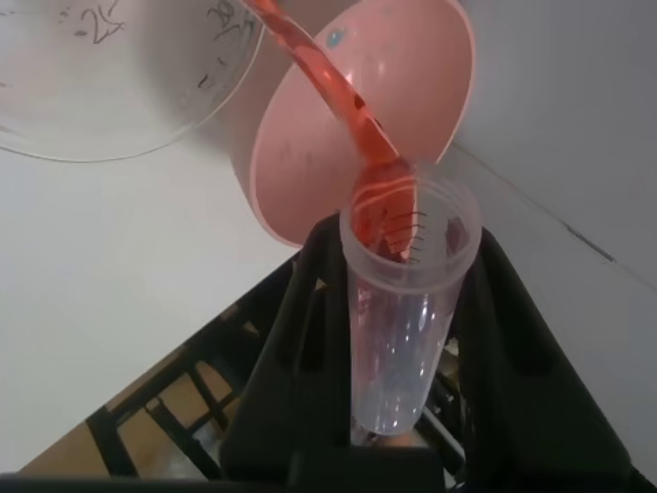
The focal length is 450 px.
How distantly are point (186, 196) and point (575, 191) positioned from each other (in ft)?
0.92

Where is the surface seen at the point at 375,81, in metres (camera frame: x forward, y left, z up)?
(0.281, -0.030, 0.104)

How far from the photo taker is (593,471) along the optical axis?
0.06m

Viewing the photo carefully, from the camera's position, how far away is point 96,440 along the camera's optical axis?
0.91 meters

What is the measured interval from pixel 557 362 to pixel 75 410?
0.37 metres

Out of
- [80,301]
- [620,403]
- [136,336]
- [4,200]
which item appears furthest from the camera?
[620,403]

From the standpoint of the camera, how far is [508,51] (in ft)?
0.97

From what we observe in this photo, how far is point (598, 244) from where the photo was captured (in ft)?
1.13

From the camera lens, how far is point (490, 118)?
0.36 metres

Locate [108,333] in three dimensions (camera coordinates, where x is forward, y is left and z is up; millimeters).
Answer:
(316, 151, -60)

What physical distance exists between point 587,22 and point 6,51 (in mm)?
277

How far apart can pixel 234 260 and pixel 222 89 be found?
14.2cm

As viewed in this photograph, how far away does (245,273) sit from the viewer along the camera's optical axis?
369 millimetres

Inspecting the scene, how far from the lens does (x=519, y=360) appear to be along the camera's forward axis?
0.08 meters

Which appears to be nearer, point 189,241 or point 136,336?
point 189,241

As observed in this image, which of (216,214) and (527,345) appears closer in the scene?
(527,345)

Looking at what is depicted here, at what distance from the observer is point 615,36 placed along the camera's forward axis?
227 millimetres
